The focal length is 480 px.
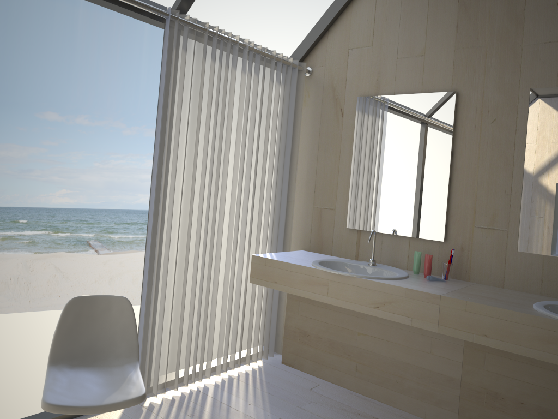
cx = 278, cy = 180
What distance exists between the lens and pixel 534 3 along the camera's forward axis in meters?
2.57

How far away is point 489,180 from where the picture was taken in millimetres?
2659

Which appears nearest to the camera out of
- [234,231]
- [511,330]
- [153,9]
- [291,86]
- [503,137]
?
[511,330]

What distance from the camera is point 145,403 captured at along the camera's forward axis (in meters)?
2.58

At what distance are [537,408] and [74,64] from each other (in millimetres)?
12139

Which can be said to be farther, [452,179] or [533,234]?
[452,179]

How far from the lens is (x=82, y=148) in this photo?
12.1m

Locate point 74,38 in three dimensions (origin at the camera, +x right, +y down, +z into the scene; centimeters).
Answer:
(-503, -350, 1190)

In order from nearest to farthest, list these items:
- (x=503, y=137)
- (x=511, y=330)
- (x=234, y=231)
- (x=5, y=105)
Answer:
(x=511, y=330), (x=503, y=137), (x=234, y=231), (x=5, y=105)

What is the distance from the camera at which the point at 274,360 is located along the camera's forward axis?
338 cm

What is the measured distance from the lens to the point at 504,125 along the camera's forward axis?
103 inches

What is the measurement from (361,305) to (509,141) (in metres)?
1.19

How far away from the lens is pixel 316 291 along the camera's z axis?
8.86ft

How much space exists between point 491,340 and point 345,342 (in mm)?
1095

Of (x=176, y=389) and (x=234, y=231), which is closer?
(x=176, y=389)

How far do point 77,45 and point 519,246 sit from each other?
1187cm

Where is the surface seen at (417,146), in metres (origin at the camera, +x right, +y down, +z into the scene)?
(0.84, -0.21, 2.91)

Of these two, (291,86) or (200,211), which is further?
(291,86)

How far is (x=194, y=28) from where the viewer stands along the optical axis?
2649mm

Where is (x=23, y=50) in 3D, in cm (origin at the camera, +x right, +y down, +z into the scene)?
(-598, -303, 1127)

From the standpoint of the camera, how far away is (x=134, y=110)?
12.7m

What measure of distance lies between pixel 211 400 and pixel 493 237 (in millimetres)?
1794

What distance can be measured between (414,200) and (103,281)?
1126 centimetres
